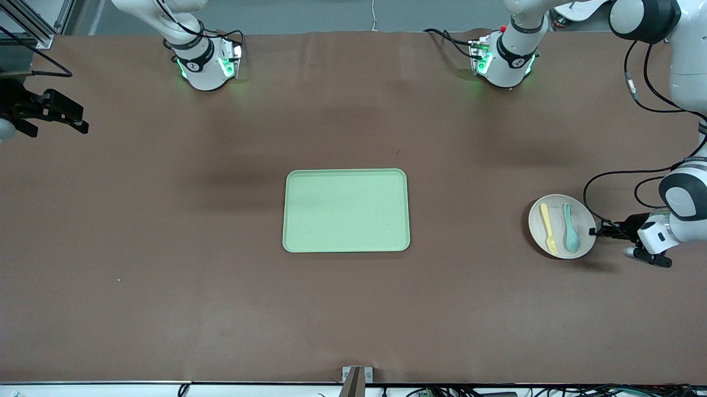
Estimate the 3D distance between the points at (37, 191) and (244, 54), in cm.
82.1
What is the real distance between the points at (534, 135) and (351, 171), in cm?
62.7
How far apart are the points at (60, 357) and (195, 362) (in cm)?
36.9
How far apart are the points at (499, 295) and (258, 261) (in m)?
0.707
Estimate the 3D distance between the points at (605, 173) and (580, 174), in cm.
8.1
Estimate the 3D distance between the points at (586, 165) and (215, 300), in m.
1.229
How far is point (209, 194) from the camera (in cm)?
116.7
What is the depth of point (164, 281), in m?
1.068
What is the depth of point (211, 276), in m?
1.072
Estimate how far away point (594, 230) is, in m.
1.081
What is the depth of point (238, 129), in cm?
125.0
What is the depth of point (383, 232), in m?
1.104
